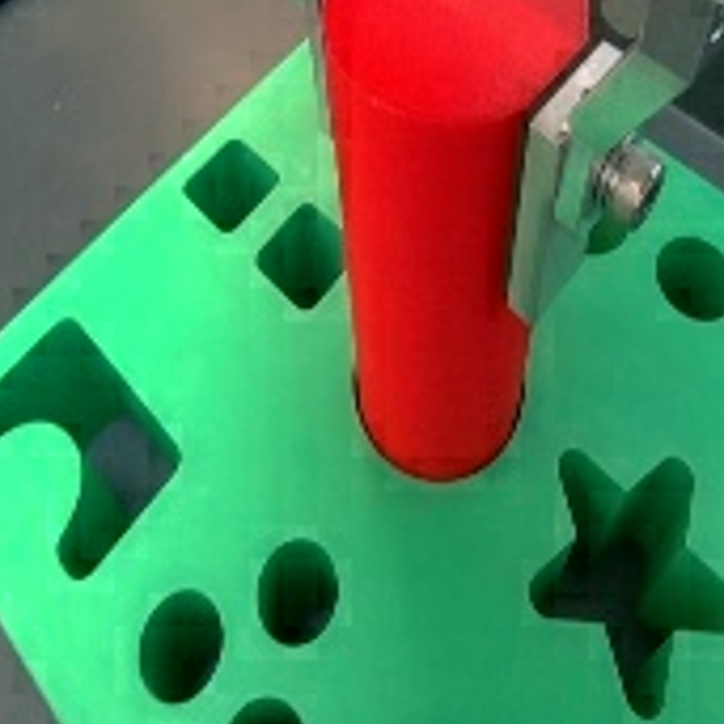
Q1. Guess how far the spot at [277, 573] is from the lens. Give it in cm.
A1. approx. 19.3 centimeters

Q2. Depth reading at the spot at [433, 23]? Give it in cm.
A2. approx. 12.0 centimeters

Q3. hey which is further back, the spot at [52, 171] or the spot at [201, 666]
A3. the spot at [52, 171]

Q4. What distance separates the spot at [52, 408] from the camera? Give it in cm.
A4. approx. 23.6 centimeters

